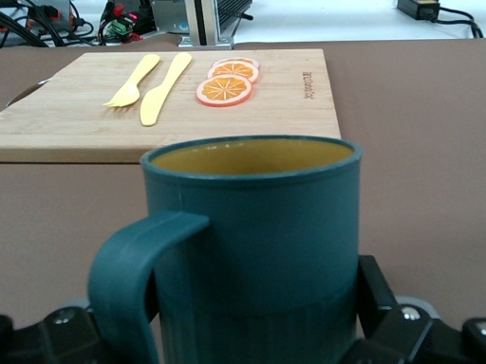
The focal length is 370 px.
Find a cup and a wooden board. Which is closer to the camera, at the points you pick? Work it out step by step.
Cup: at (246, 238), depth ≈ 9.9 cm
Wooden board: at (63, 122), depth ≈ 33.7 cm
Comparison: 9.9 < 33.7
Closer: cup
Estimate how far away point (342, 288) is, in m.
0.116
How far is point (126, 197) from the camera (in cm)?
27.0
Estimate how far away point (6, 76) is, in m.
0.485
